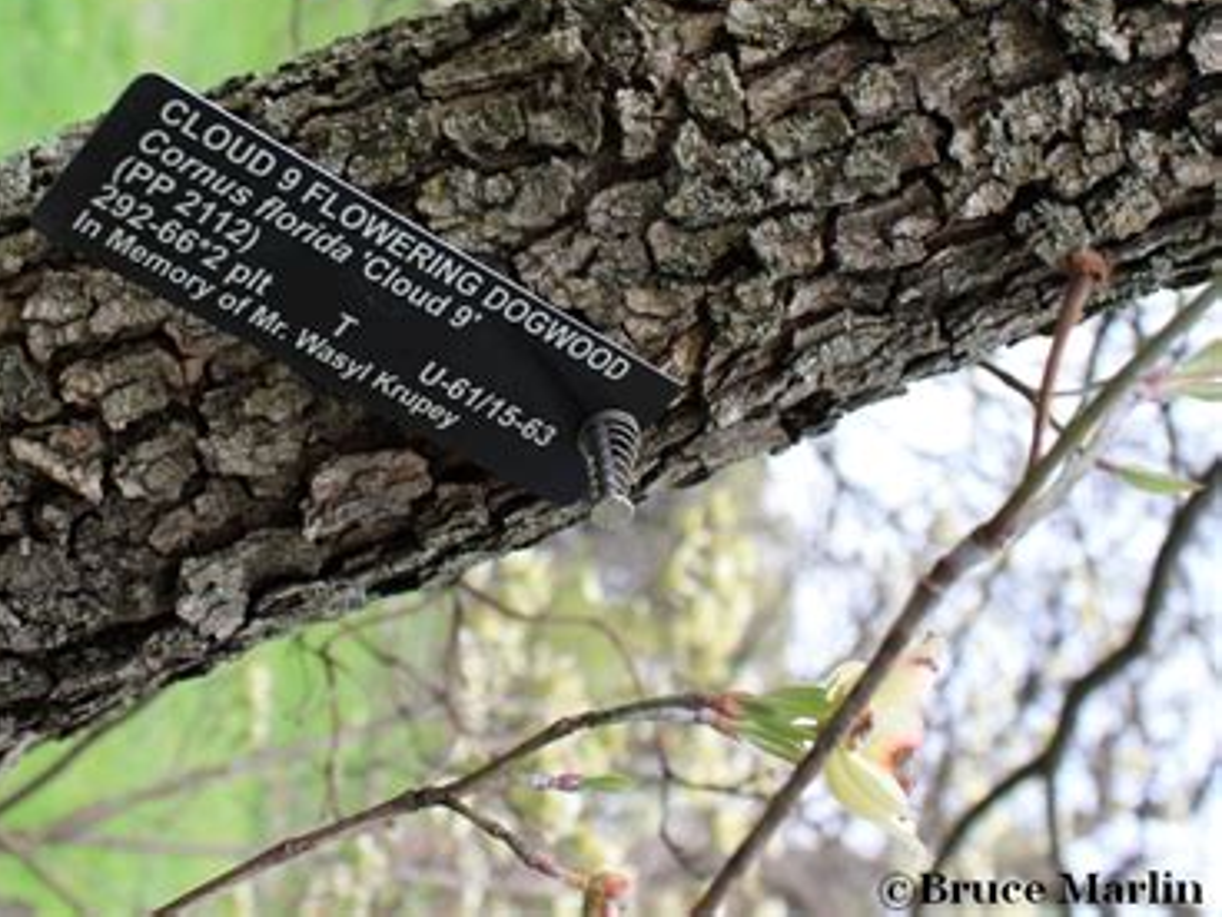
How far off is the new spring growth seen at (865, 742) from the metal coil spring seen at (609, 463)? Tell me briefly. That's roughly 0.055 m.
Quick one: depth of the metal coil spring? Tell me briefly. That's 0.381 m.
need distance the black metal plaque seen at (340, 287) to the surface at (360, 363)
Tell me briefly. Roughly 0.012 m in a straight line.
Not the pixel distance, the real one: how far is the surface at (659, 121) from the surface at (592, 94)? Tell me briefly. 0.011 m
